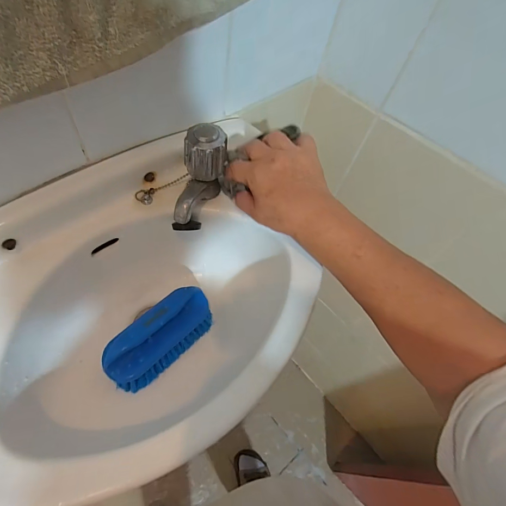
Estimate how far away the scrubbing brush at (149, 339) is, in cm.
38.0
